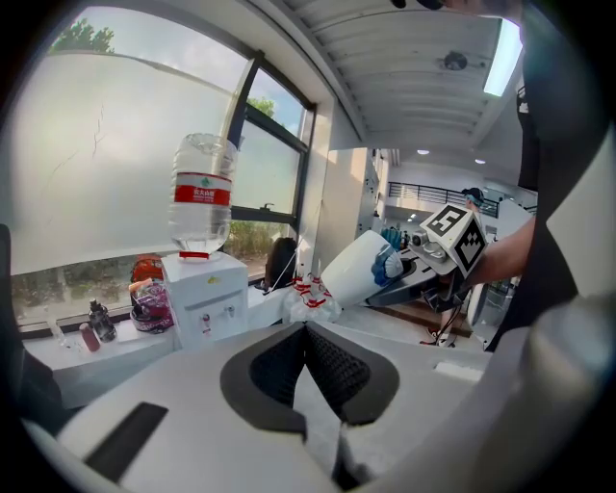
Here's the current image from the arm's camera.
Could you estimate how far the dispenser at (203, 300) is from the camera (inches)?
17.5 inches from the camera.
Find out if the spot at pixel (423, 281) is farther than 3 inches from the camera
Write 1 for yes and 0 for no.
1
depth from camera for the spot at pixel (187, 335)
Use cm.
39.6 centimeters or so.
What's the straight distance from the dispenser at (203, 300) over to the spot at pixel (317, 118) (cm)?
Roughly 214.8 centimeters.
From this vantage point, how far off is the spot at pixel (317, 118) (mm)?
The depth is 1482 millimeters.
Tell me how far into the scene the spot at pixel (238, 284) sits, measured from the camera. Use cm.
Around 57.0 centimeters.
